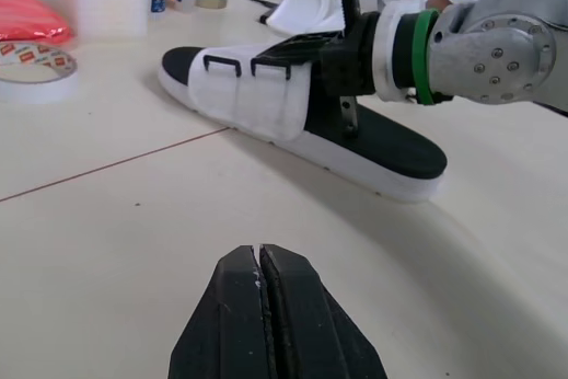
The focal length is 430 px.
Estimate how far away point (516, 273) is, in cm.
29.9
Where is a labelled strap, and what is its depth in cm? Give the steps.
Pixel: (257, 95)
Endpoints: (191, 67), (307, 105)
Apparent span = sqrt((307 - 191)^2 + (105 - 67)^2) = 122 px
True span ≈ 10.3 cm
Distance = focal length * true span / apparent span = 430 * 10.3 / 122 = 36.3 cm
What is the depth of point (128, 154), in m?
0.32
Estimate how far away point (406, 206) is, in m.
0.34
